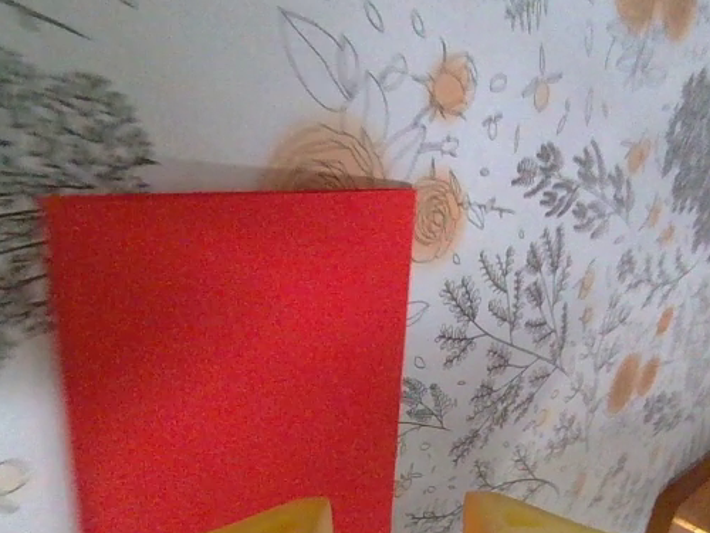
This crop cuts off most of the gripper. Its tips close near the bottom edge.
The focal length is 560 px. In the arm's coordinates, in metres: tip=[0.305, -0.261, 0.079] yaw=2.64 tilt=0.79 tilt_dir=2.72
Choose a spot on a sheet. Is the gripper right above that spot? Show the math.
Sheet: pixel (227, 404)
Going straight down, the gripper lands at: (222, 399)
Gap right in the picture ≈ 0.001 m
Gap up in the picture ≈ -0.002 m
Picture right, in the arm's axes = (cos(yaw), sin(yaw)) = (cos(2.64), sin(2.64)) = (-0.877, 0.481)
Picture up, in the arm's axes = (-sin(yaw), cos(yaw)) = (-0.481, -0.877)
Move = gap right × picture right + gap up × picture up = 0.001 × (-0.877, 0.481) + (-0.002) × (-0.481, -0.877) = (0.000, 0.002) m
Goal = tip + move = (0.305, -0.261) + (0.000, 0.002) = (0.305, -0.259) m
Length of the move = √(0.000² + 0.002²) = 0.002 m
Lined up (within 0.02 m)? 0.002 < 0.02, so yes
